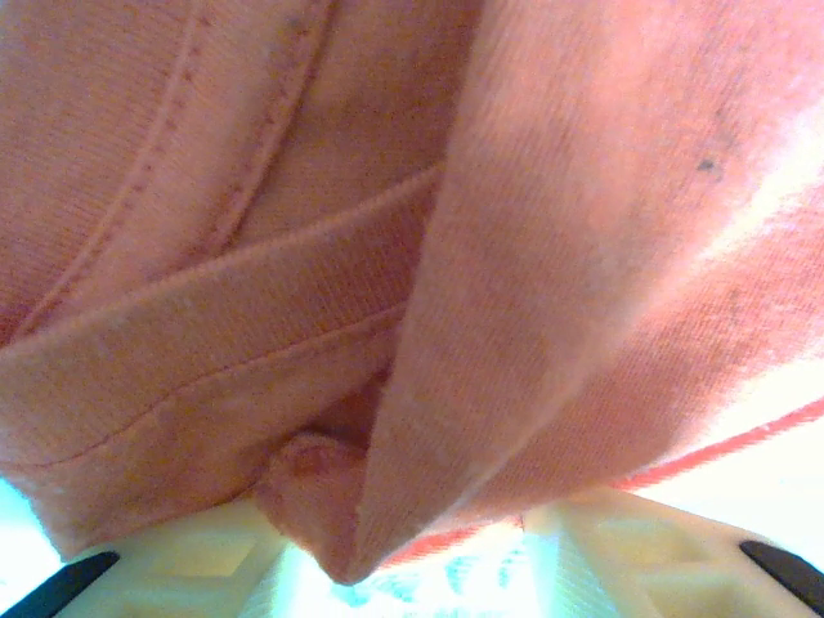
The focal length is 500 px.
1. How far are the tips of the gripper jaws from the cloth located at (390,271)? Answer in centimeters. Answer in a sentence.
Right now, the cloth located at (390,271) is 5.1 centimeters from the gripper tips.
